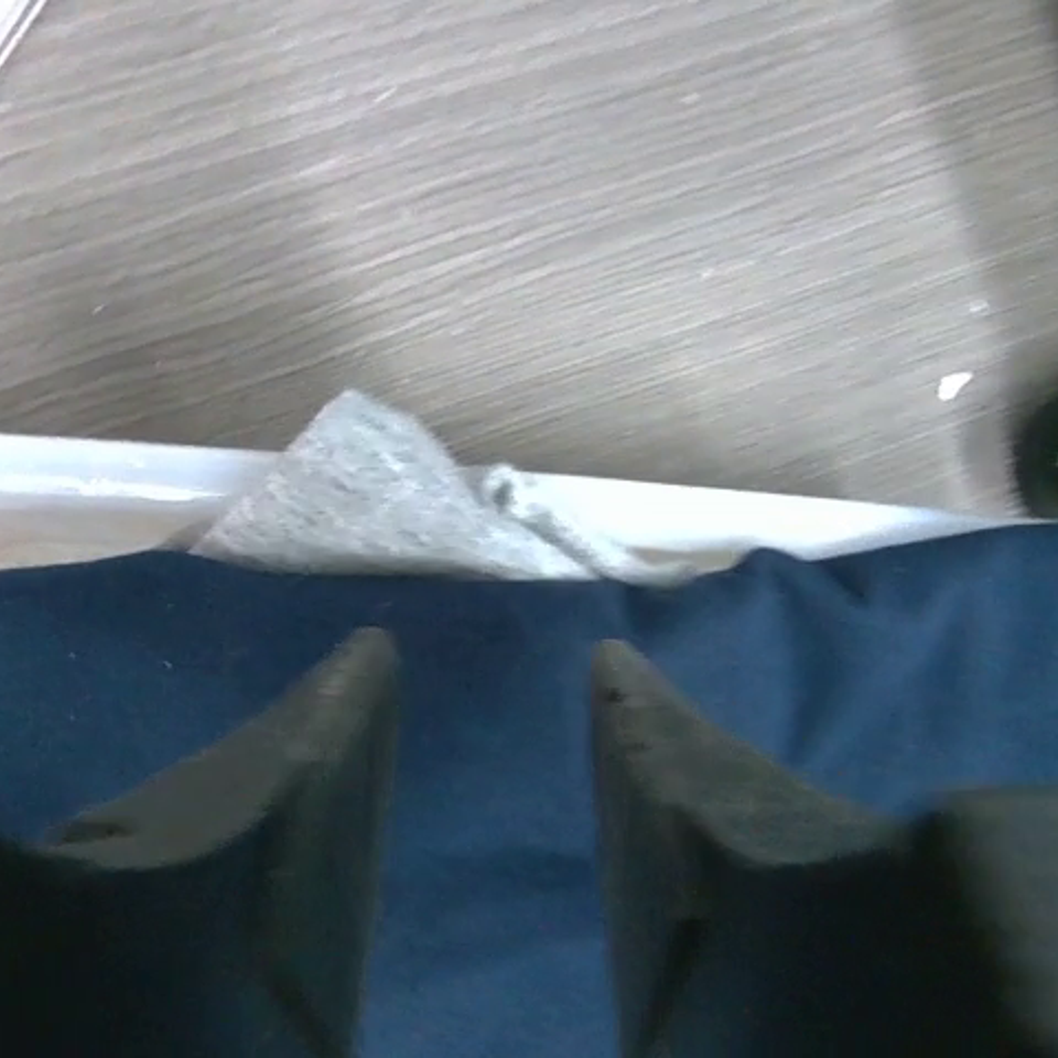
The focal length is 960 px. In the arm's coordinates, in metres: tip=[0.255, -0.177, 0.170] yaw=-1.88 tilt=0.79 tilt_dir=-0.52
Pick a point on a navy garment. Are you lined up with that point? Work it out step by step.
Navy garment: at (913, 666)
Where the gripper would land if it went straight down: (454, 612)
Offset right in the picture ≈ 0.096 m
Offset up in the picture ≈ -0.014 m
Picture right, in the arm's axes = (cos(yaw), sin(yaw)) = (cos(-1.88), sin(-1.88)) = (-0.304, -0.953)
Picture up, in the arm's axes = (-sin(yaw), cos(yaw)) = (0.953, -0.304)
Move = offset right × picture right + offset up × picture up = 0.096 × (-0.304, -0.953) + (-0.014) × (0.953, -0.304) = (-0.043, -0.087) m
New position = tip + move = (0.255, -0.177) + (-0.043, -0.087) = (0.212, -0.264) m
Length of the move = √((-0.043)² + (-0.087)²) = 0.097 m
Lined up (within 0.02 m)? 0.097 ≥ 0.02, so no
